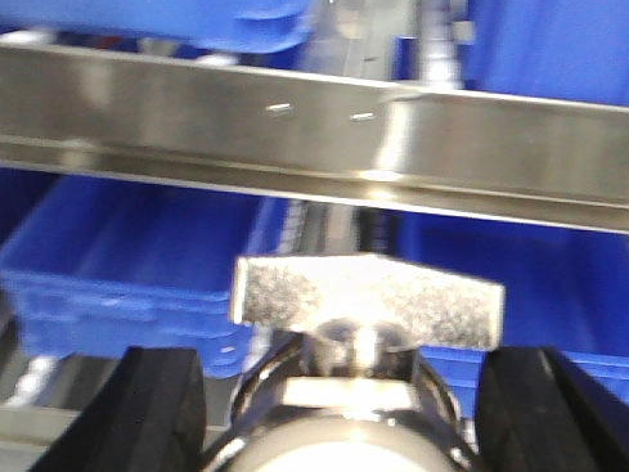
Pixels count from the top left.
The distance from the camera to pixel (444, 387) is 5 inches.
From the viewpoint of this photo, pixel (149, 232) is 42 inches away.
The real-world distance between pixel (597, 404) and pixel (54, 93) is approximately 18 inches.
Pixel (54, 93) and pixel (616, 431) differ in depth, and the closer of them is pixel (616, 431).
